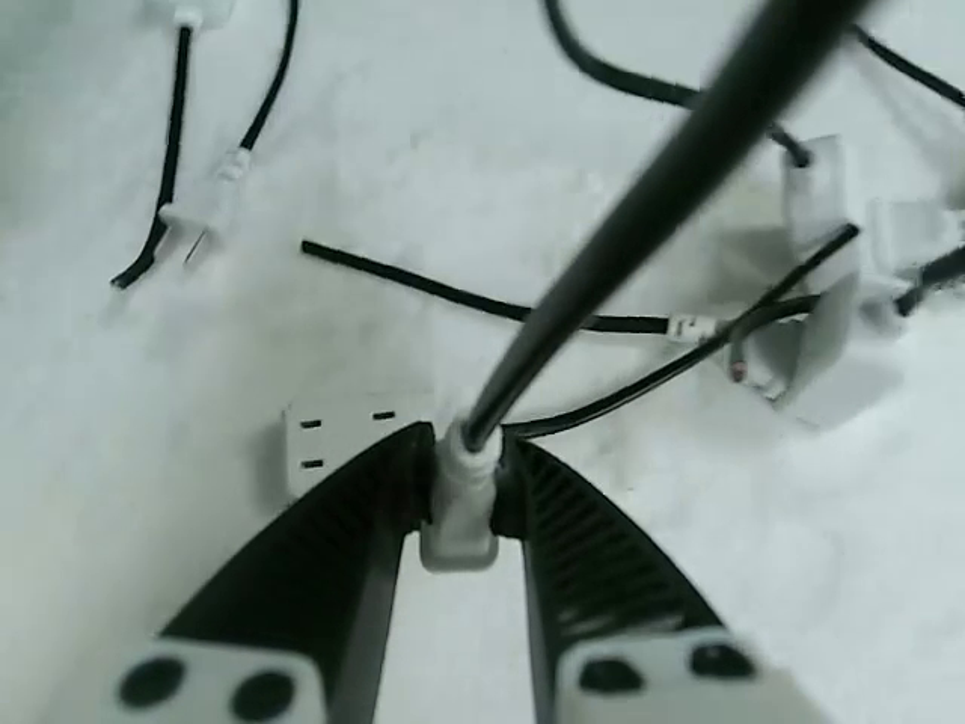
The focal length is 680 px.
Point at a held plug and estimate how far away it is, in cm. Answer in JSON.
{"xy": [456, 521], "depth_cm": 12.3}
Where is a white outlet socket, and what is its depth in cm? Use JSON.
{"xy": [335, 438], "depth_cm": 22.0}
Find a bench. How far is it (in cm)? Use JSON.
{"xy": [122, 605], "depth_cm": 20.3}
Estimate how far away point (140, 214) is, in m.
0.256
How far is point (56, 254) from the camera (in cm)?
25.1
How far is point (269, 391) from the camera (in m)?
0.227
